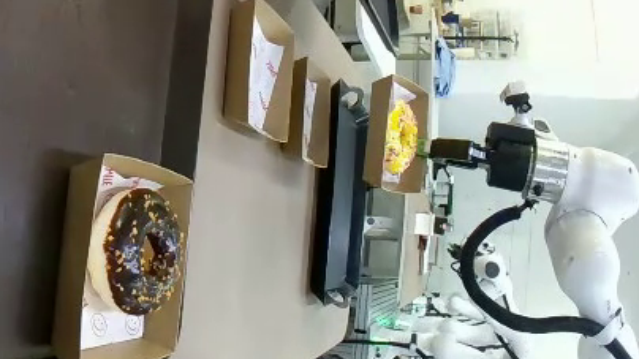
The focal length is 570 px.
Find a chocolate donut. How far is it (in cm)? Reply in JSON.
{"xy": [133, 277], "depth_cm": 39.2}
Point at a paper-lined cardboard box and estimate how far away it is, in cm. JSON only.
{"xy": [389, 89], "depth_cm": 65.1}
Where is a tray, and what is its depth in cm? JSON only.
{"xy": [62, 34], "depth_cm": 35.8}
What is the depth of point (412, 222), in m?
2.401
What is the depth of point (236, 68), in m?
0.595
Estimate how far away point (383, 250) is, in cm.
308.8
